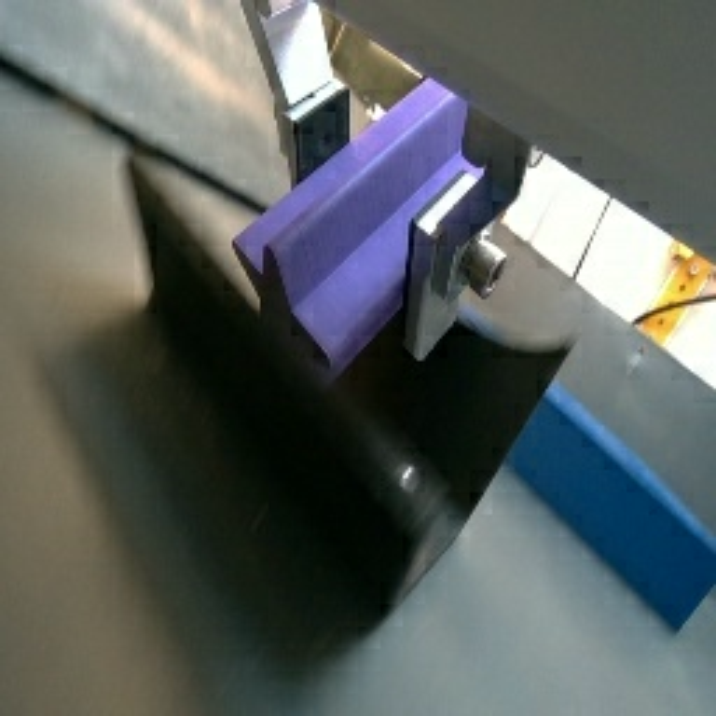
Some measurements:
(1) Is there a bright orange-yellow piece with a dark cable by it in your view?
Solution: Yes, there is.
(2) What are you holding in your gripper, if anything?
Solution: You are holding a purple block with a V-shaped groove between your metal jaws.
(3) Which is farther away in this picture, the dark fixture located at (309, 462) or the spot at (516, 653)? Answer in JSON.
Solution: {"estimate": "spot at (516, 653)"}
(4) At what distance from the camera does the spot at (261, 297) appear? (Unit: mm) Answer in JSON.
Solution: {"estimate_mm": 113}
(5) Estimate depth: the spot at (390, 370). (Unit: mm) Answer in JSON.
Solution: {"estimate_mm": 191}
(6) If I'm looking through this camera, how far away is the spot at (314, 681)? (Unit: mm) Answer in JSON.
Solution: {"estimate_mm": 90}
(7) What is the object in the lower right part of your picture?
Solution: It is a blue rectangular block or bar lying on the grey surface.
